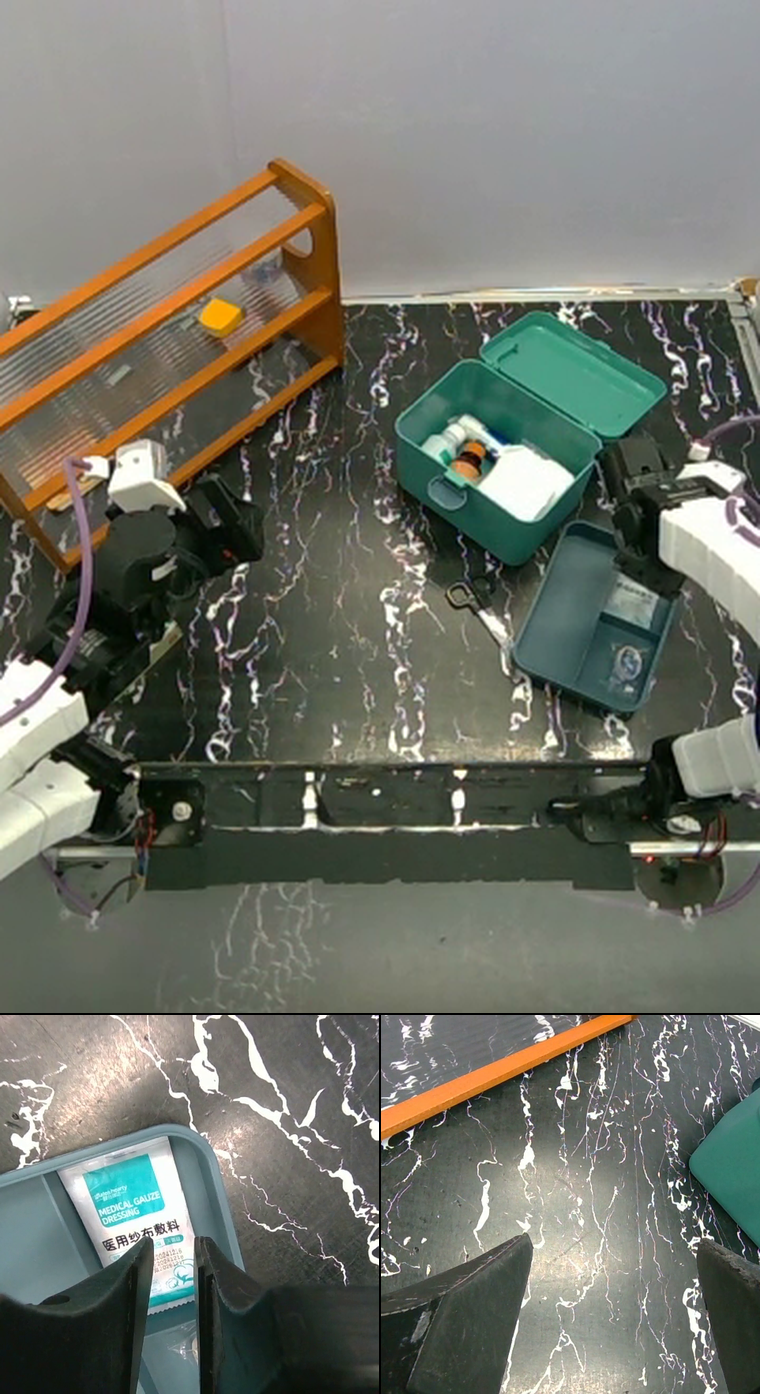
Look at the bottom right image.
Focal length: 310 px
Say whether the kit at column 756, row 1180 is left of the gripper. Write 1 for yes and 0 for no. 0
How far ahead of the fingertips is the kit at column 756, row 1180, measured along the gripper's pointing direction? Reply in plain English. The kit at column 756, row 1180 is 0.162 m ahead.
